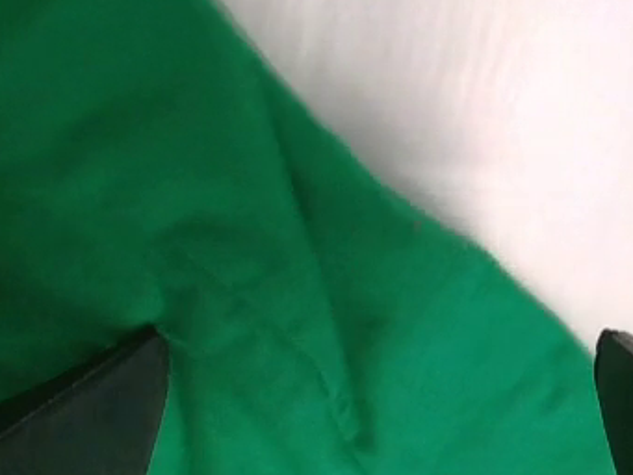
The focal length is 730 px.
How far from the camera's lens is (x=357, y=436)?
0.184m

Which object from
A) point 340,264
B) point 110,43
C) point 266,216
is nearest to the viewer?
point 110,43

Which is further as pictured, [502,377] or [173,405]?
[502,377]

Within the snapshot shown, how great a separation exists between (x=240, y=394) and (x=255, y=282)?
0.026 meters

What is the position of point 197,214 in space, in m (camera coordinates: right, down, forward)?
(-0.022, -0.004, 0.140)

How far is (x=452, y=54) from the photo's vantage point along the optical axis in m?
0.151

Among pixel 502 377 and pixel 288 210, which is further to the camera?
pixel 502 377

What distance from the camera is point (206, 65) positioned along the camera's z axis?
12.9cm

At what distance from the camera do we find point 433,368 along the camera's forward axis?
189 mm

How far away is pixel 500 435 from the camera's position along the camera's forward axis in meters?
0.214

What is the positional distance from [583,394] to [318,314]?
10.8 cm

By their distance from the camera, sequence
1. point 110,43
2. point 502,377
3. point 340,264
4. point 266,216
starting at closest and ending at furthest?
point 110,43, point 266,216, point 340,264, point 502,377

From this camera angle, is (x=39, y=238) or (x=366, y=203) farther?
(x=366, y=203)

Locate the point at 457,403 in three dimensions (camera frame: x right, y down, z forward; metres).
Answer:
(0.039, 0.047, 0.201)

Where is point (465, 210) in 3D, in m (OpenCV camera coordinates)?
(0.035, -0.006, 0.173)

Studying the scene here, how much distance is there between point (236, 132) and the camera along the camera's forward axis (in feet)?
0.444

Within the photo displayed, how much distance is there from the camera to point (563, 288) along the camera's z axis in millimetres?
205

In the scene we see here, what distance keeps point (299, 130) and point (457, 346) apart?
0.256 feet

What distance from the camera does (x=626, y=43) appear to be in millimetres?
171

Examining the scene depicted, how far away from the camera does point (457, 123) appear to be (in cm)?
16.0

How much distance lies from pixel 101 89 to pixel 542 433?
6.55 inches
